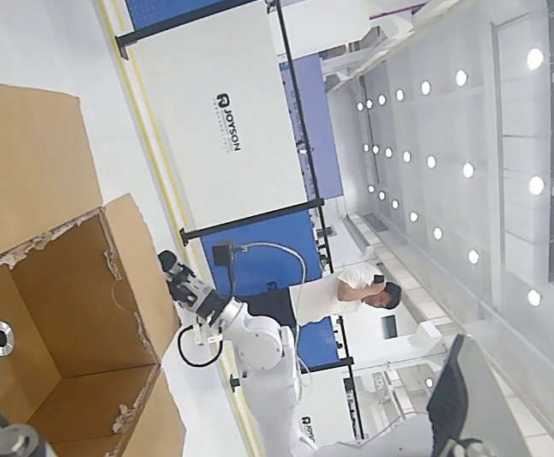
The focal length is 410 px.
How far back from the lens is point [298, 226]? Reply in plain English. I'd say 3.30 m.
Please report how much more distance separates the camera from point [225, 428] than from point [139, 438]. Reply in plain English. Something like 2.75 m.
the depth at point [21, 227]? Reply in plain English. 0.33 m or so.
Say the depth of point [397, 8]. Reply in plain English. Estimated at 7.10 m.
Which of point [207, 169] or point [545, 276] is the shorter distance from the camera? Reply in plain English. Looks like point [207, 169].
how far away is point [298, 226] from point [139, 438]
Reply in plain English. That's roughly 2.91 m.
